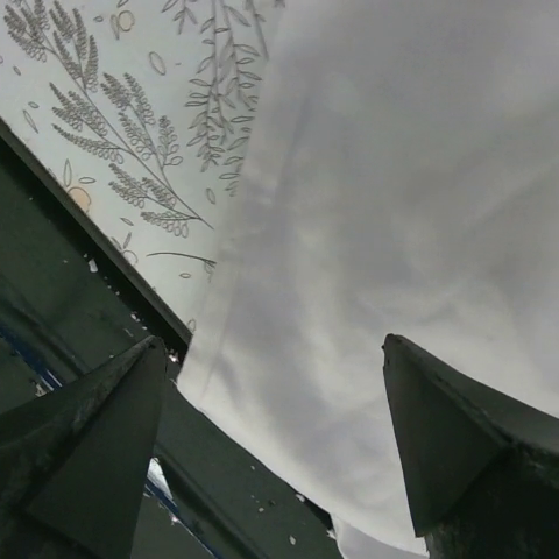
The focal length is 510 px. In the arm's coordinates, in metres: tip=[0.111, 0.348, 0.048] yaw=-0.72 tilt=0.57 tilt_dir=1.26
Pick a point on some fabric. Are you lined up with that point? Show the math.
Fabric: at (502, 206)
Spot straight below the gripper: (296, 305)
Gap right in the image ~ 0.063 m
Gap up in the image ~ 0.038 m
Image right, in the arm's axes = (cos(yaw), sin(yaw)) = (cos(-0.72), sin(-0.72)) = (0.752, -0.659)
Image up, in the arm's axes = (-sin(yaw), cos(yaw)) = (0.659, 0.752)
Move = gap right * image right + gap up * image up = 0.063 * (0.752, -0.659) + 0.038 * (0.659, 0.752) = (0.072, -0.013) m
New position = tip + move = (0.111, 0.348) + (0.072, -0.013) = (0.183, 0.335) m
Distance to move = sqrt(0.072**2 + (-0.013)**2) = 0.073 m
Lined up (within 0.02 m)? 0.073 >= 0.02, so no
